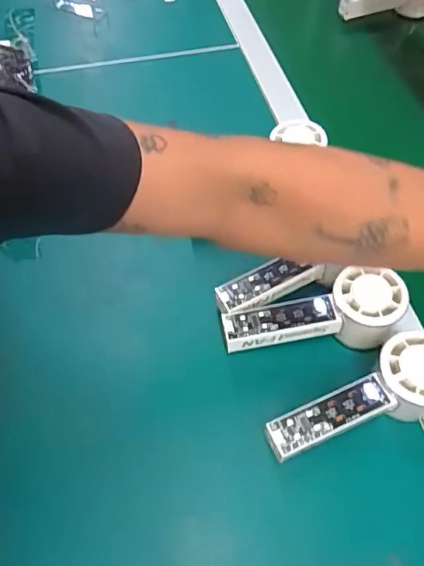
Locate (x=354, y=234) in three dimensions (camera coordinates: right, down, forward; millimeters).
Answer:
(89, -31, 310)

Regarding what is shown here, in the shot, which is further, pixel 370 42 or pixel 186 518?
pixel 370 42

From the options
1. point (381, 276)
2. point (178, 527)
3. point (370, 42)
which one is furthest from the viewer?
point (370, 42)

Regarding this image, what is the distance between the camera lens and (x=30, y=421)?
481 mm

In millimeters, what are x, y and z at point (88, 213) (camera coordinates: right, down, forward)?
(-67, -38, 260)

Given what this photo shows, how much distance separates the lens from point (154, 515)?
0.461 meters

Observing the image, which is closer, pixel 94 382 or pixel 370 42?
pixel 94 382

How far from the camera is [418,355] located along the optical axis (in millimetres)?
380

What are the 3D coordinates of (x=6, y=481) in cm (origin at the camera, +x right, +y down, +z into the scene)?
(-19.8, 19.1, 46.4)

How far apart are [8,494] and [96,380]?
0.132 meters

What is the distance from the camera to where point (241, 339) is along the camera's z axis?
0.412 m

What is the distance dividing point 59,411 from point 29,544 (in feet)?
0.388

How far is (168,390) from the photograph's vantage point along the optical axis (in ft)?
1.613

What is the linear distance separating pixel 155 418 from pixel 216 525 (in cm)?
11.1

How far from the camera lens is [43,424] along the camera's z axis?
483mm

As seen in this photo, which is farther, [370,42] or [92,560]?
[370,42]

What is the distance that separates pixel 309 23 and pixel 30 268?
111.4 cm

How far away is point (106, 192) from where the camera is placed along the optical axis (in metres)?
0.249

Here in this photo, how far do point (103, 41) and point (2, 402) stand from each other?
1.690 feet

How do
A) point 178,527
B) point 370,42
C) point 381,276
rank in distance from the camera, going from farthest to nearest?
point 370,42
point 178,527
point 381,276

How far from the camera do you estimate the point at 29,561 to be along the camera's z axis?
438 millimetres

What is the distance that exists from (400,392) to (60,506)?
1.064 feet

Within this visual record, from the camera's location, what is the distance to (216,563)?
0.431m
